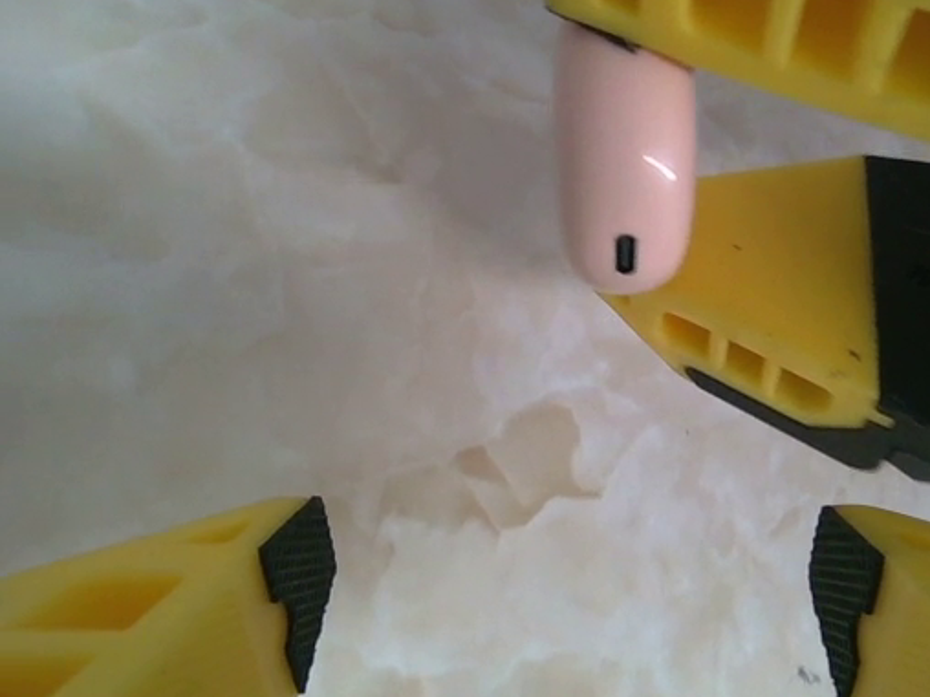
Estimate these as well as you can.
The pink earbud located at (625,103) — depth, in inches? No need to be exact.

4 inches

